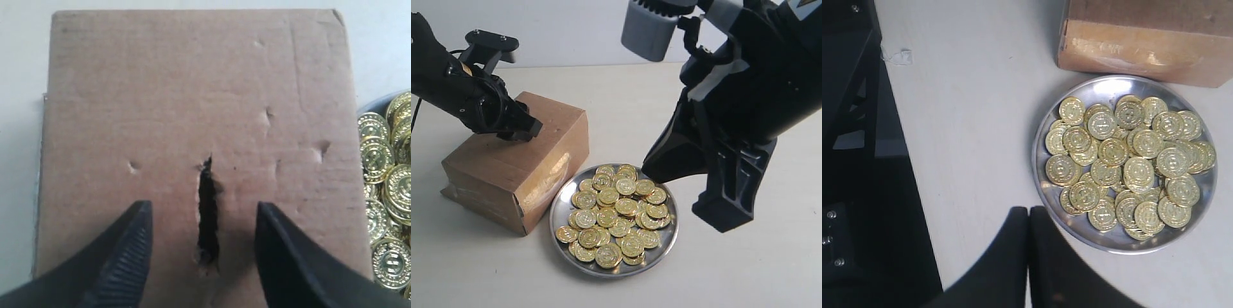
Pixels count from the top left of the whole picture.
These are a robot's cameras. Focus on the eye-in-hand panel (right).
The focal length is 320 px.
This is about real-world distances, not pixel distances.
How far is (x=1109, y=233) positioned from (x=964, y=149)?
192mm

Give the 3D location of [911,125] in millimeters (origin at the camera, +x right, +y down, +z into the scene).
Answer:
(-142, -20, 394)

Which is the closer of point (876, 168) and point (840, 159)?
point (876, 168)

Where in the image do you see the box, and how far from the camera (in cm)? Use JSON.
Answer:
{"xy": [1143, 38], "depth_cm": 30.2}

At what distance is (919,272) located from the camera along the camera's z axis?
1.187 feet

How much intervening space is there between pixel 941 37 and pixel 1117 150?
0.267 meters

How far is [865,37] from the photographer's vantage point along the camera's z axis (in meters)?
0.403

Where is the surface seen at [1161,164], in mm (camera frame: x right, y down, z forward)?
(150, 26, 355)

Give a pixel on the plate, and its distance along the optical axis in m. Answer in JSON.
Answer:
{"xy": [1073, 225], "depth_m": 0.352}

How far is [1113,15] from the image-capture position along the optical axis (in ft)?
0.966

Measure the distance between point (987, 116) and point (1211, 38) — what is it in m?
0.246

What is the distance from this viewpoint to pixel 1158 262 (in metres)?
0.343

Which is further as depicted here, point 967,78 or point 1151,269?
point 967,78

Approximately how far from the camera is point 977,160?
14.93 inches

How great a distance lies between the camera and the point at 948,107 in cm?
39.6

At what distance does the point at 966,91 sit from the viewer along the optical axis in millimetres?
400

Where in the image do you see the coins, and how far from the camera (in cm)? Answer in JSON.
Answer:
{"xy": [1124, 157], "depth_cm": 36.4}

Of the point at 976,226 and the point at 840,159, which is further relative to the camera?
the point at 840,159

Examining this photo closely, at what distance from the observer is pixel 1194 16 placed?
28.9 centimetres

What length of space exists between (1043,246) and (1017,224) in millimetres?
14
